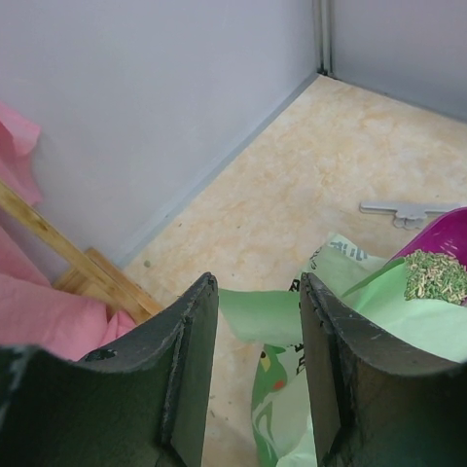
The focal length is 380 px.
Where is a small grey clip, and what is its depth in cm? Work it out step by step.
Position in the image: (408, 208)
Edges: (409, 229), (410, 202)
Span in the image = √((410 - 409)² + (229 - 202)²) = 27 px
Actual span ≈ 4.3 cm
Depth = focal length · actual span / span in the image = 380 · 4.3 / 27 = 60.5 cm
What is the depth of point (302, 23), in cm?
73.8
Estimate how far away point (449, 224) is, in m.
0.282
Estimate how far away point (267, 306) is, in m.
0.319
